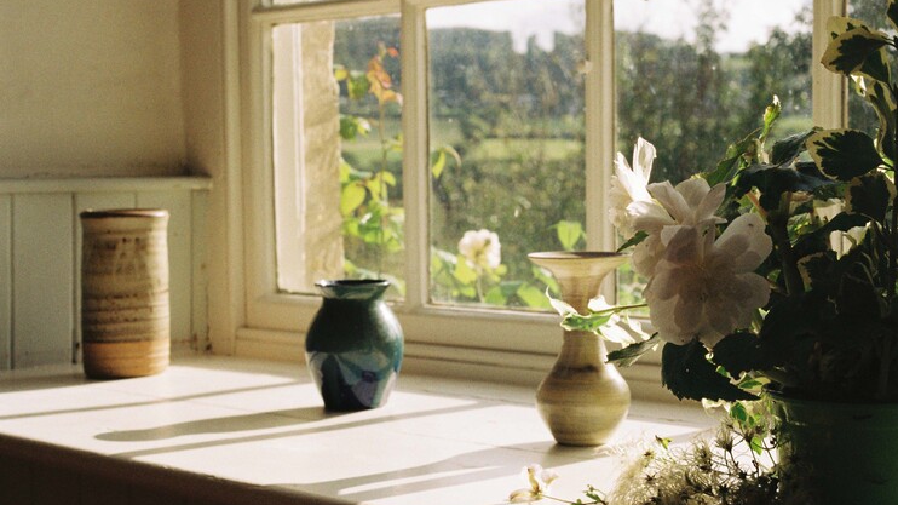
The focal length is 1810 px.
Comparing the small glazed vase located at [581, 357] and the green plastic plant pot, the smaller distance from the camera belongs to the green plastic plant pot.
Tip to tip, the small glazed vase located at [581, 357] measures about 0.15 m.
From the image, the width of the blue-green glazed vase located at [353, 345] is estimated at 0.08 m.
